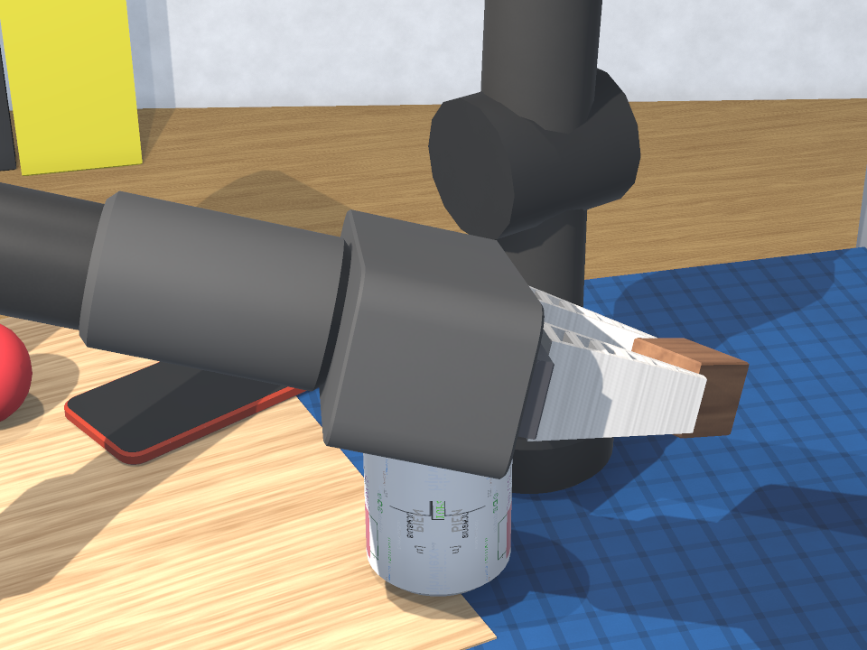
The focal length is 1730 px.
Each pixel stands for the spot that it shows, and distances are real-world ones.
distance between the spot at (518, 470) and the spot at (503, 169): 175 mm
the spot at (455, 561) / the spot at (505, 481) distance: 45 mm
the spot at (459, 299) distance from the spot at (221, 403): 526 mm
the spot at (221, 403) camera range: 990 mm
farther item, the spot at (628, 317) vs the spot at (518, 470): The spot at (628, 317)
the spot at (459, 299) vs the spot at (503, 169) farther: The spot at (503, 169)
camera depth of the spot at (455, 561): 834 mm
